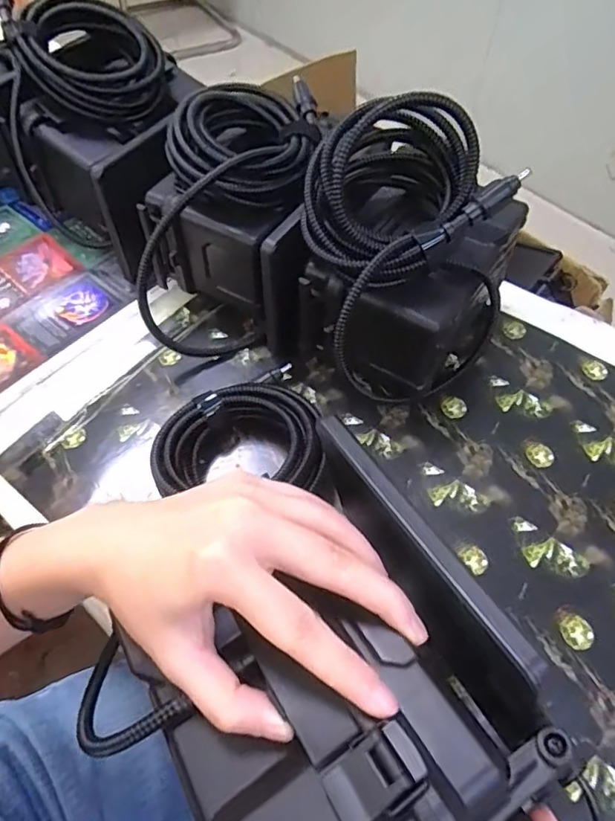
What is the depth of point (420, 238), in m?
0.329
